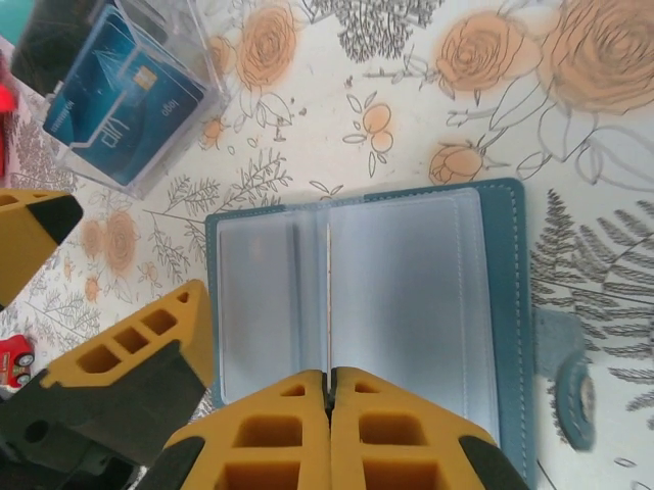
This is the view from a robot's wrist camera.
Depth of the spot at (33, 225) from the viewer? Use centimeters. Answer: 19.3 centimetres
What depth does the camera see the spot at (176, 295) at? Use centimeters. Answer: 15.5 centimetres
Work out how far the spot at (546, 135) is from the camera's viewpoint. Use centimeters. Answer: 12.7 centimetres
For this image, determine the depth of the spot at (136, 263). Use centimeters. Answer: 27.0 centimetres
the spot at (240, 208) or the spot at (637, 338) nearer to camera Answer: The spot at (637, 338)
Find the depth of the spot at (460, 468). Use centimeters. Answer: 5.5 centimetres
